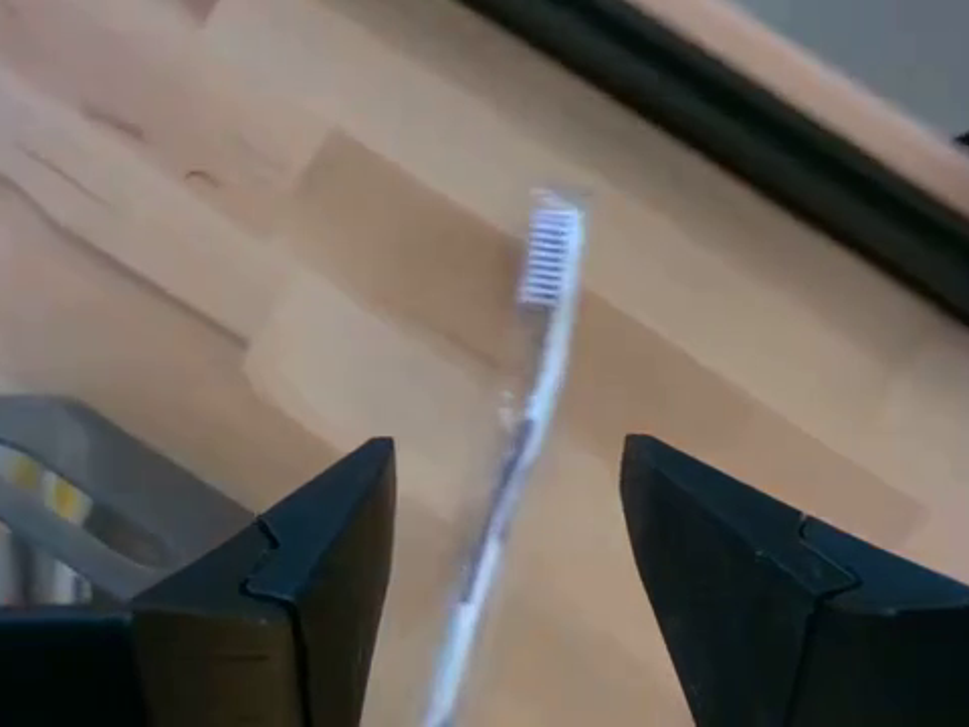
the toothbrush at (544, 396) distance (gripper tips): 97 mm
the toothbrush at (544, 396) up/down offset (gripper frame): down: 28 mm
